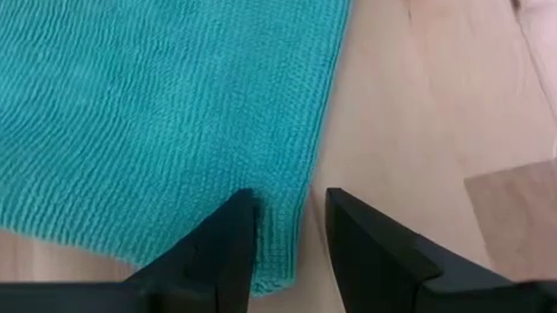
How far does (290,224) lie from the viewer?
0.362 ft

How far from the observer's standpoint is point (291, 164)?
115 mm

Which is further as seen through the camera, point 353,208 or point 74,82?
point 74,82

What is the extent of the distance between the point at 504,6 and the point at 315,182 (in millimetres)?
80

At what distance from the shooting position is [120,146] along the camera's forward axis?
0.384 feet

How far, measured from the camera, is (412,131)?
0.115 m

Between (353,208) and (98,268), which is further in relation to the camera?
(98,268)

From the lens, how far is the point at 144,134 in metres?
0.118

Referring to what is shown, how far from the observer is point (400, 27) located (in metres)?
0.122

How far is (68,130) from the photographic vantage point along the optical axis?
0.118m

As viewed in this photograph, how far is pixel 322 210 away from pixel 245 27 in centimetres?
6.3

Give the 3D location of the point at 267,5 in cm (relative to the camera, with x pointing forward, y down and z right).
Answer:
(12.4, -5.0, -0.4)

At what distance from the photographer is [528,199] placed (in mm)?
110

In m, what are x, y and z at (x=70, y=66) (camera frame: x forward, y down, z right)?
(0.123, -0.031, -0.071)

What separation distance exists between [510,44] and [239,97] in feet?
0.274

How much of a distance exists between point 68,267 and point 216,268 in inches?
3.08

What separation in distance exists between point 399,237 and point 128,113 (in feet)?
0.293

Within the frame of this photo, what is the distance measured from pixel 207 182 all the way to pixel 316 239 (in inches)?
1.41

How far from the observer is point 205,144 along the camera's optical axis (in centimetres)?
11.6

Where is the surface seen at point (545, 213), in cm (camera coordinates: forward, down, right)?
(10.9, 1.5, 7.3)

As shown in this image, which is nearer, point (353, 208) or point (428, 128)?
point (353, 208)
